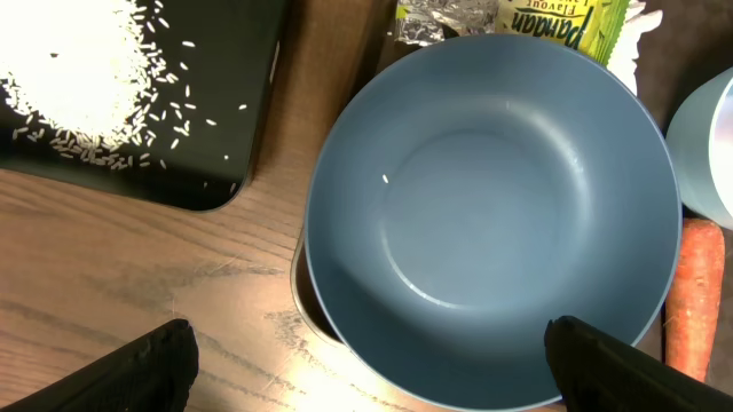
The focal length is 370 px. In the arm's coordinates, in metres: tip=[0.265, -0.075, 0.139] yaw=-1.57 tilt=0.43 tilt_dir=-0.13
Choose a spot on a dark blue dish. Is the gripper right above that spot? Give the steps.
Dark blue dish: pixel (493, 206)
Going straight down, the gripper lands at: (354, 254)
Gap right in the picture: about 0.090 m
Gap up in the picture: about 0.030 m
Picture right, in the arm's axes = (cos(yaw), sin(yaw)) = (cos(-1.57), sin(-1.57)) = (0.001, -1.000)
Picture up, in the arm's axes = (-sin(yaw), cos(yaw)) = (1.000, 0.001)
Move = gap right * picture right + gap up * picture up = 0.090 * (0.001, -1.000) + 0.030 * (1.000, 0.001) = (0.030, -0.090) m
New position = tip + move = (0.265, -0.075) + (0.030, -0.090) = (0.295, -0.165) m
Distance to move = sqrt(0.030^2 + (-0.090)^2) = 0.095 m
Lined up (within 0.02 m)? 0.095 >= 0.02, so no
